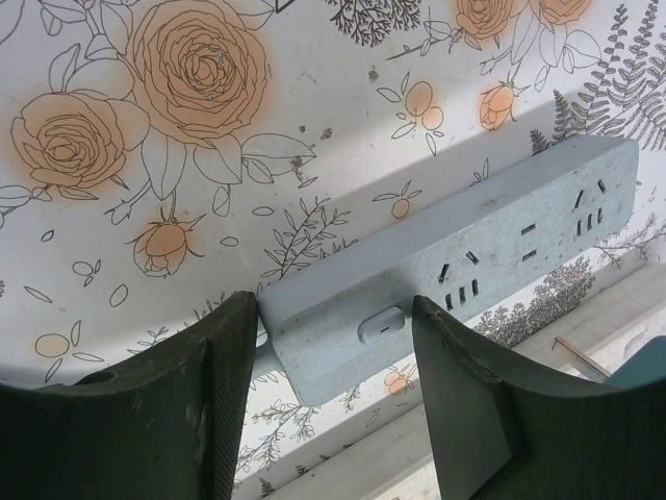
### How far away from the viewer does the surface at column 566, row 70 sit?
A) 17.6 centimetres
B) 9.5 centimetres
A

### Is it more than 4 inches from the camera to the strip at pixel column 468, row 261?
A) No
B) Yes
B

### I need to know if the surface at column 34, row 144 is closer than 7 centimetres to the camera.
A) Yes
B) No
B

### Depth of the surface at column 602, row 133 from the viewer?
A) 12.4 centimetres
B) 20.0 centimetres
B

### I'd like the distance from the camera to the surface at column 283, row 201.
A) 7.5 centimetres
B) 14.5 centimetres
B

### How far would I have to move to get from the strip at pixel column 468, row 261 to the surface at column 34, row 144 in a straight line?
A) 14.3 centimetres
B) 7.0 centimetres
A

